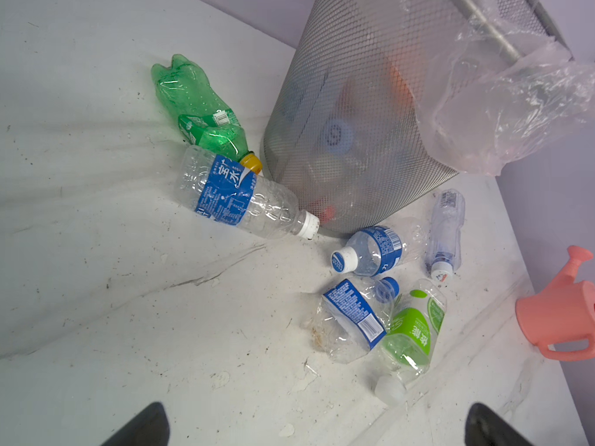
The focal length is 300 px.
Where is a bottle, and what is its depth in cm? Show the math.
Location: (227, 192)
Endpoints: (181, 173), (318, 228)
Size in pixels = sqrt((318 - 181)^2 + (228 - 173)^2) = 148 px
Real size: about 15.8 cm
Depth = focal length * real size / size in pixels = 300 * 15.8 / 148 = 32.0 cm
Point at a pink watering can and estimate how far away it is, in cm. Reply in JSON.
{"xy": [568, 313], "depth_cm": 52.6}
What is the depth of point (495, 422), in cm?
8.4
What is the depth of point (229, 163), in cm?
31.4
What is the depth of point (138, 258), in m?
0.295
